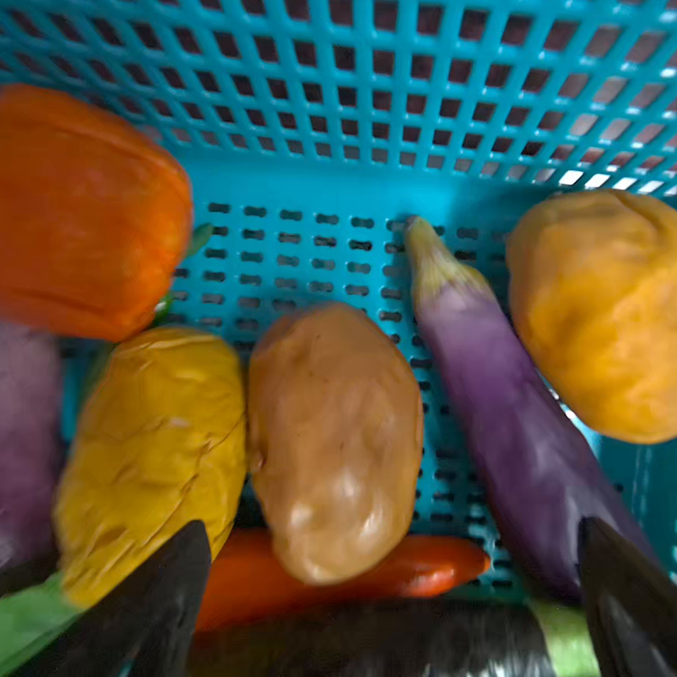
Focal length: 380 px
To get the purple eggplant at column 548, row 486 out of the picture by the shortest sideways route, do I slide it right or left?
right

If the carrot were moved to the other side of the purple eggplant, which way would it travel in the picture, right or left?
right

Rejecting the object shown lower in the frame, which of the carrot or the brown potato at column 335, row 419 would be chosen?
the brown potato

